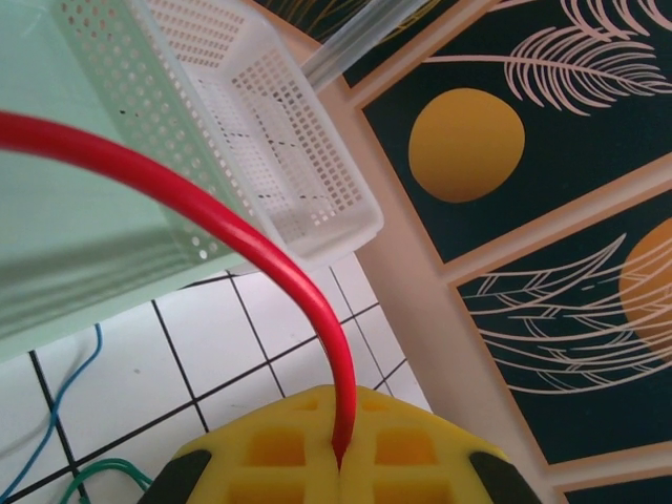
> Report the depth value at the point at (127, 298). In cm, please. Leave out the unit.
25.2
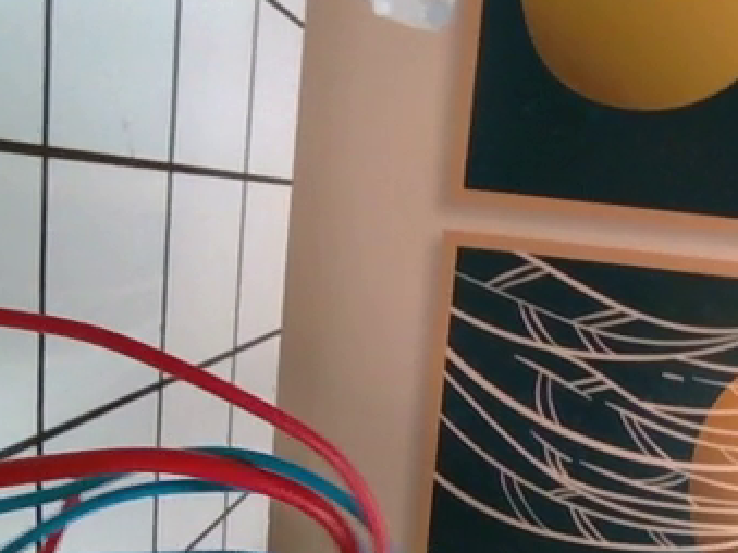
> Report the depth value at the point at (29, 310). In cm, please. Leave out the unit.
30.9
